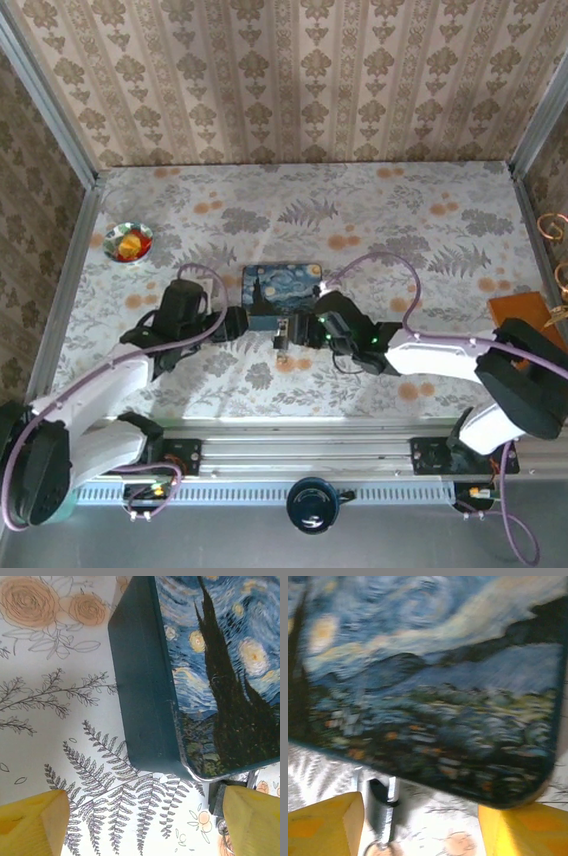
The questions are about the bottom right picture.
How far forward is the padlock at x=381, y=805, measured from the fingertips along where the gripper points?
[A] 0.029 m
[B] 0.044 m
B
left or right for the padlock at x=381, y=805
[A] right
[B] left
B
